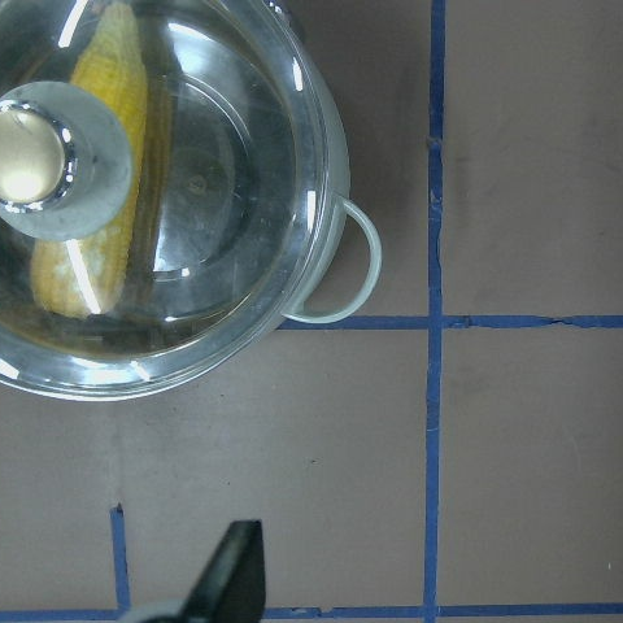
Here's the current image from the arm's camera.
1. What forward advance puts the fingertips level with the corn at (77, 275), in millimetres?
Close to 173 millimetres.
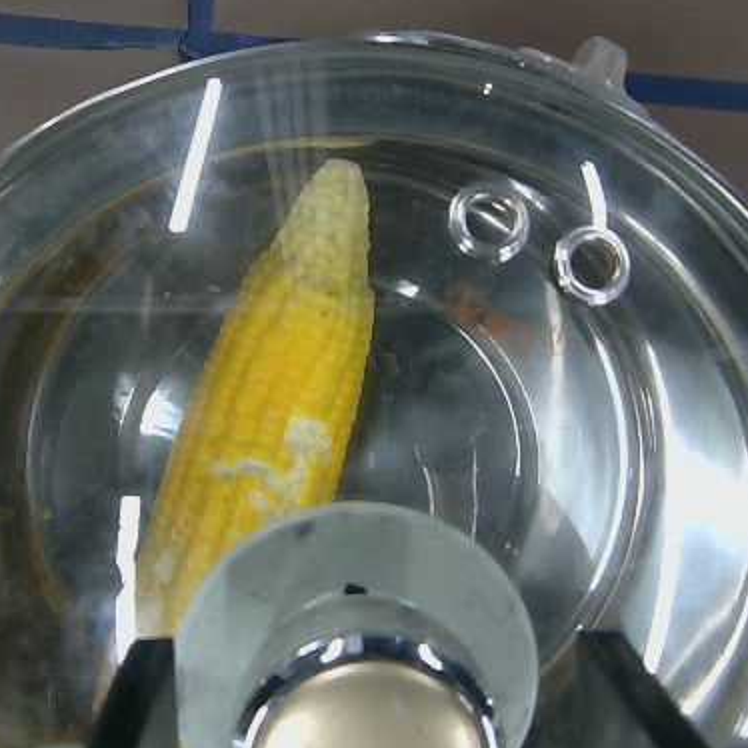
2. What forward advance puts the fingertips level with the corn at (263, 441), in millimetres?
Close to 81 millimetres.
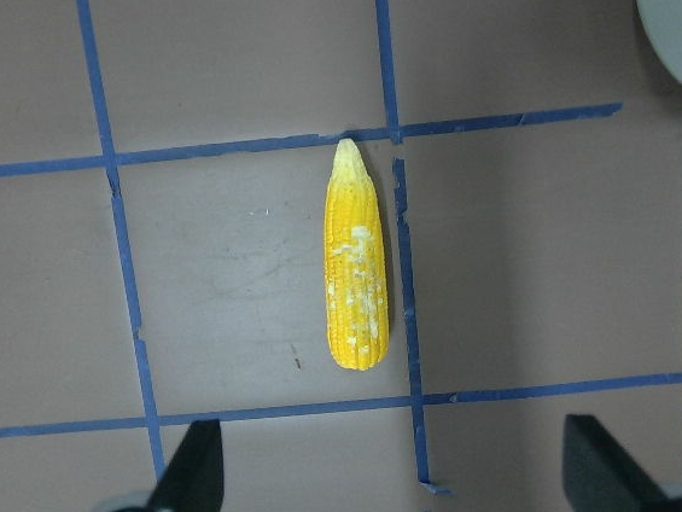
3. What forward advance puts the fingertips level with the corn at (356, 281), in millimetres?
Close to 262 millimetres.
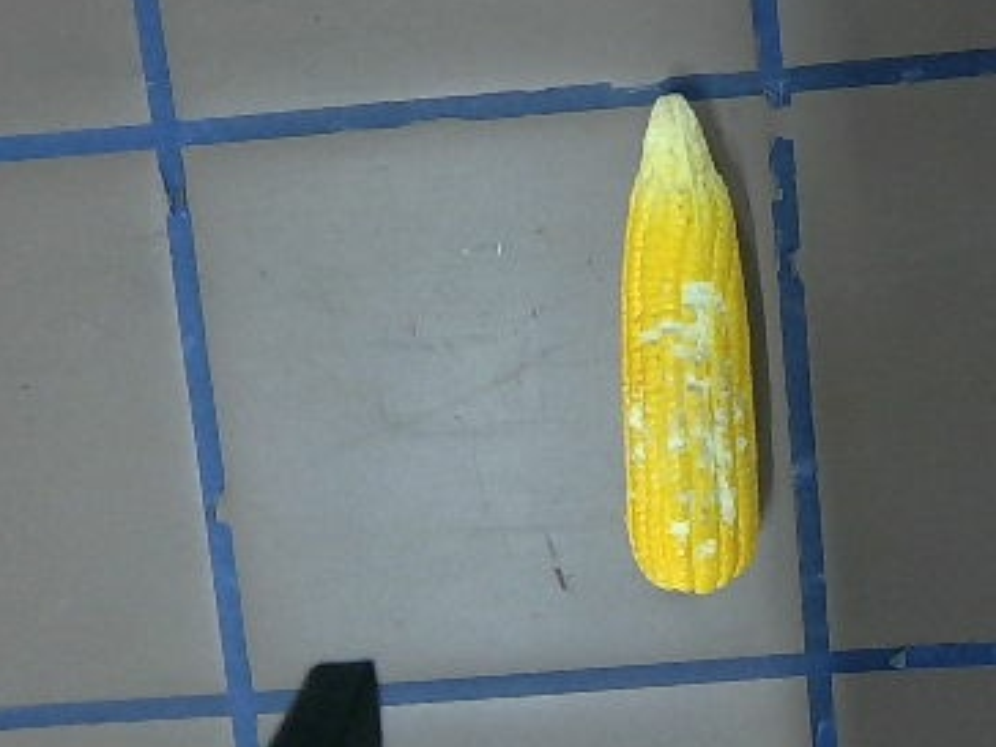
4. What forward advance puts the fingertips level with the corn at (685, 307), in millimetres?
Close to 286 millimetres.
